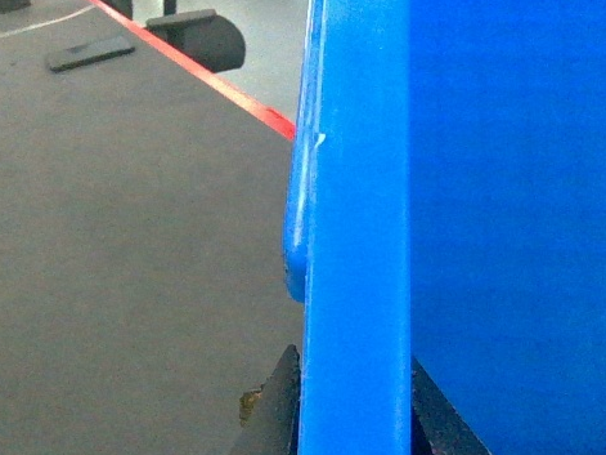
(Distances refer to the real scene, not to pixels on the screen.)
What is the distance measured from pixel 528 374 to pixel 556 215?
0.074m

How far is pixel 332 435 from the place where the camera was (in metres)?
0.068

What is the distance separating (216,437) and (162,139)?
1.638ft

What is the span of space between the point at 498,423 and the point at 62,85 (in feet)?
3.135

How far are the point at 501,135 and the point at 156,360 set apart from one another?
32.7cm

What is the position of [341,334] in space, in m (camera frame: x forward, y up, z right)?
(0.072, -0.015, 0.005)

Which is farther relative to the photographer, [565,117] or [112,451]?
[112,451]

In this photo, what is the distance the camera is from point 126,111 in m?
0.844

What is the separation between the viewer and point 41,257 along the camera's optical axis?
572 mm

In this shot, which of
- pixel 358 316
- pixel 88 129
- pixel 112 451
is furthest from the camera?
pixel 88 129

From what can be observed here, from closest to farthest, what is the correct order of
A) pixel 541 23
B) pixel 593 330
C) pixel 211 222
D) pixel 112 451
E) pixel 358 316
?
pixel 358 316 < pixel 593 330 < pixel 541 23 < pixel 112 451 < pixel 211 222

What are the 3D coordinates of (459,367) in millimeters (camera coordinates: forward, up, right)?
(226, -62, 68)

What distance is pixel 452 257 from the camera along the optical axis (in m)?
0.244

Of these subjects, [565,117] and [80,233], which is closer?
[565,117]

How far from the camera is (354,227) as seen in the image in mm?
77

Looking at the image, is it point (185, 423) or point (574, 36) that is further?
point (185, 423)

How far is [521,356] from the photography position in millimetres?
220

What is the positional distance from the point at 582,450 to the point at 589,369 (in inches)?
1.30

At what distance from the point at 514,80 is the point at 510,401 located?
0.154 m

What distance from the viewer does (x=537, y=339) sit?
22.1cm

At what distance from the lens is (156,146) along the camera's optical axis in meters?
0.749

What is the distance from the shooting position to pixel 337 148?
8.2cm

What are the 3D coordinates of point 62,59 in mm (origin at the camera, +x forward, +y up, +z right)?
(996, 321, -461)
